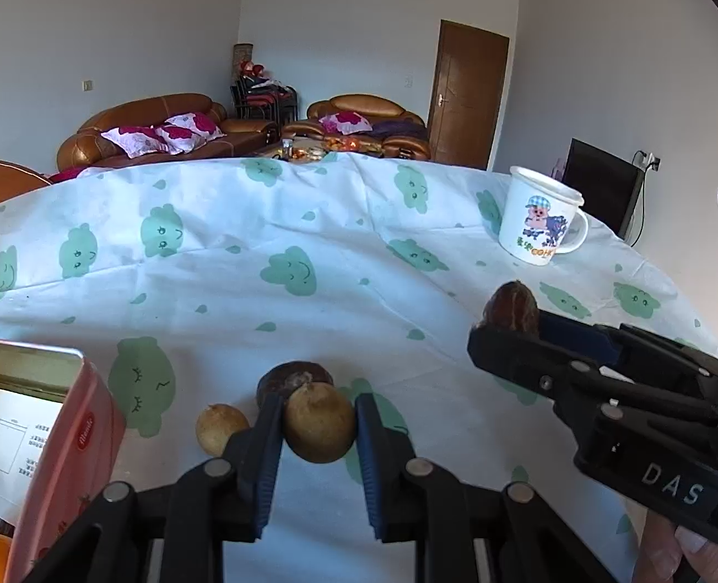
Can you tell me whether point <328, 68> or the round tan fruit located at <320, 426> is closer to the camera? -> the round tan fruit located at <320, 426>
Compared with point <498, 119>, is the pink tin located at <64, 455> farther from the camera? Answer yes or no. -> no
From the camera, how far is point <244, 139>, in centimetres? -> approximately 272.7 centimetres
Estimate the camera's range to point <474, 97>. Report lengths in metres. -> approximately 3.600 metres
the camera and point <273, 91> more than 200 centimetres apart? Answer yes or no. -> yes
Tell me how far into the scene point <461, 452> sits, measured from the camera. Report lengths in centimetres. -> approximately 15.7 centimetres
